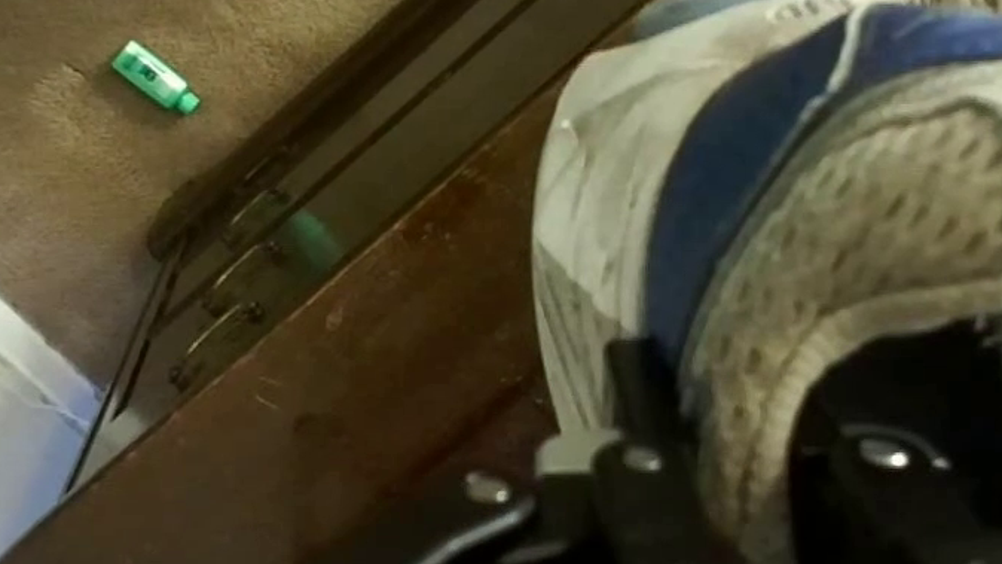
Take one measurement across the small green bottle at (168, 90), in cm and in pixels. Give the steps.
True span ≈ 10.5 cm
Endpoints: (119, 51), (195, 112)
Apparent span = √((195 - 119)² + (112 - 51)²) = 97 px
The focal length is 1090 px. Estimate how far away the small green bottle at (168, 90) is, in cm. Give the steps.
Depth = focal length · true span / apparent span = 1090 · 10.5 / 97 = 118.0 cm
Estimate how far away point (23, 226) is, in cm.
128.4
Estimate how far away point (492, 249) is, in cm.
56.4
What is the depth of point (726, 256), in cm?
13.5
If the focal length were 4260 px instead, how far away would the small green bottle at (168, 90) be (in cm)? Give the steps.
Depth = focal length · true span / apparent span = 4260 · 10.5 / 97 = 461.1 cm
